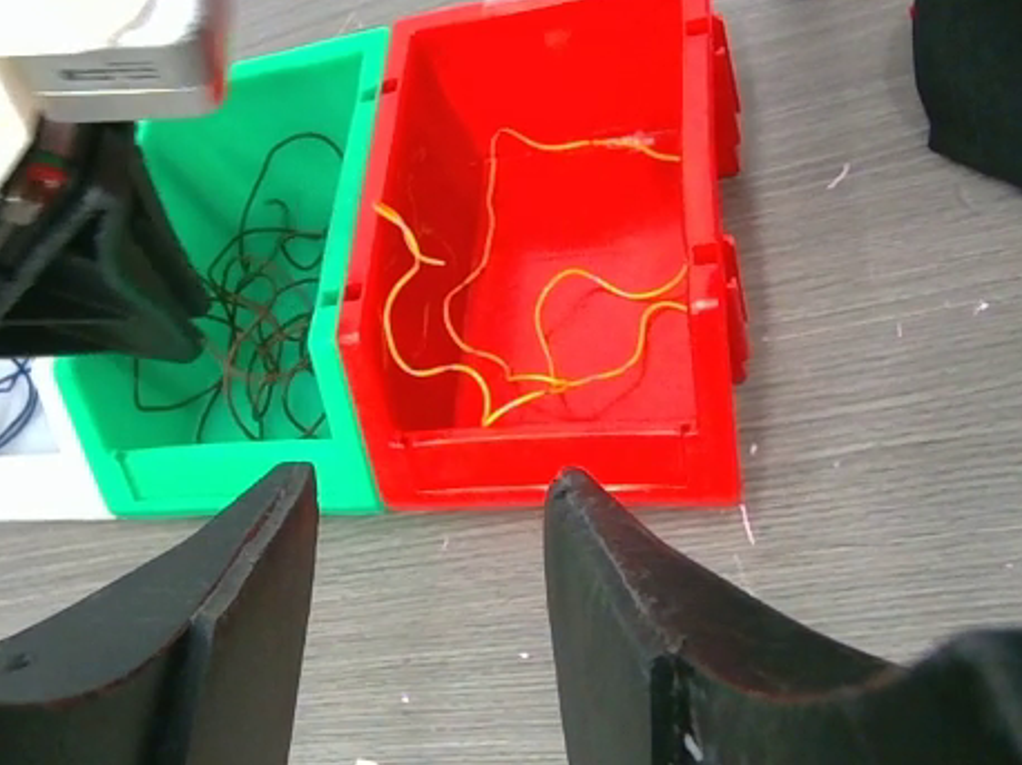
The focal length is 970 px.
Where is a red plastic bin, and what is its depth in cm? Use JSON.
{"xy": [590, 59], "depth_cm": 36.5}
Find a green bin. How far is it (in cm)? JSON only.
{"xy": [161, 480], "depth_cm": 36.8}
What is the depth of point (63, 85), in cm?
20.3
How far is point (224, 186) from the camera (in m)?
0.45
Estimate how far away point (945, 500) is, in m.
0.29
